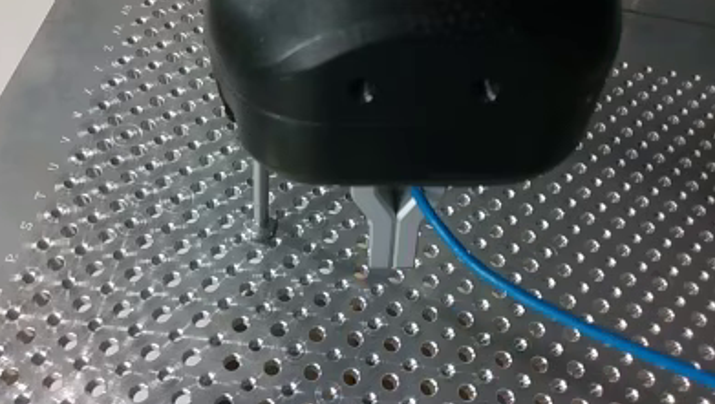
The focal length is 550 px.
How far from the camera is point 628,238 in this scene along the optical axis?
0.349 meters

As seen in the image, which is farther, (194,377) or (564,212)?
(564,212)

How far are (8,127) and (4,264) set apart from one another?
0.093 meters

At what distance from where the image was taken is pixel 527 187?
14.21 inches

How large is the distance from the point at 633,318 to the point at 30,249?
0.334 metres

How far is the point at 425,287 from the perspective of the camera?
0.311 metres

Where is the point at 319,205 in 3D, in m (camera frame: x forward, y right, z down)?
(0.331, -0.023, 0.002)

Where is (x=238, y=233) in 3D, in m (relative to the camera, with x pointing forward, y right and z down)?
(0.314, -0.067, 0.018)

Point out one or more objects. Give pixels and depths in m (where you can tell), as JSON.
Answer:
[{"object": "blue cable", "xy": [545, 309]}, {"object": "nearby post", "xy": [260, 198], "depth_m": 0.290}]

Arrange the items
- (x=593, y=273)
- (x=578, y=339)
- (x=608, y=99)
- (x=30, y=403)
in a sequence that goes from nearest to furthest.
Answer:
1. (x=30, y=403)
2. (x=578, y=339)
3. (x=593, y=273)
4. (x=608, y=99)

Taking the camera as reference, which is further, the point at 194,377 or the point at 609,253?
the point at 609,253

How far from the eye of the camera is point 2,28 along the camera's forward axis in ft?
1.293

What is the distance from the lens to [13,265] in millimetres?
286

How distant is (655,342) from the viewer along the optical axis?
0.312m

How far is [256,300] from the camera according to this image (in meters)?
0.294

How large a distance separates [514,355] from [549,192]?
11.6 centimetres

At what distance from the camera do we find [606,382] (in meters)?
0.294

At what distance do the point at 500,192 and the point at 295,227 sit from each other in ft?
0.435
